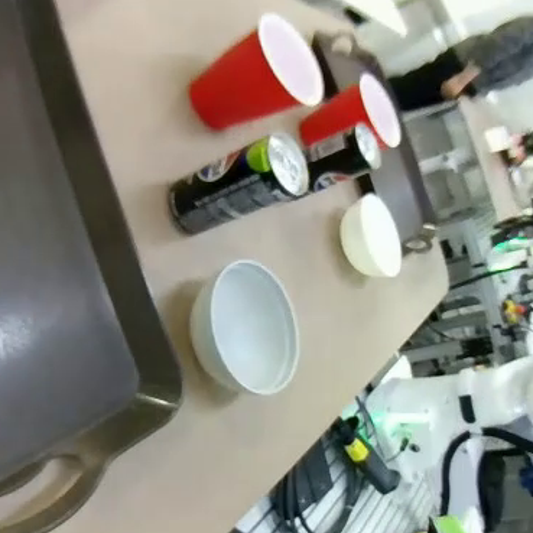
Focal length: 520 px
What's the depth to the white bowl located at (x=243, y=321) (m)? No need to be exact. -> 0.47 metres
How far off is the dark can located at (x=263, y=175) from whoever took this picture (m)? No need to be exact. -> 0.37 metres
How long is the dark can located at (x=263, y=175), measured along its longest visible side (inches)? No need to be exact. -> 5 inches
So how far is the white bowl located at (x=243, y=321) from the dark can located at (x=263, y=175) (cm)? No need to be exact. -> 14 centimetres
